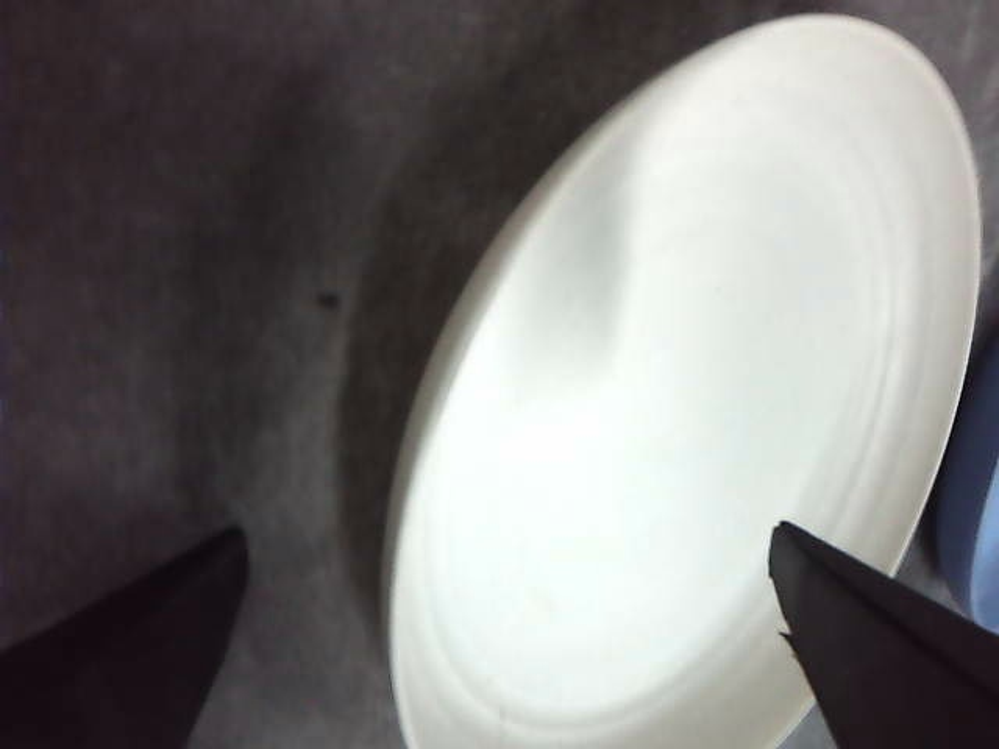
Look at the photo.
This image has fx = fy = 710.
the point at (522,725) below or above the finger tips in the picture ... below
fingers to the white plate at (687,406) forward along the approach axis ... 65 mm
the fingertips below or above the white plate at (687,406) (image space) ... below
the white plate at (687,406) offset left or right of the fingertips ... 45 mm right
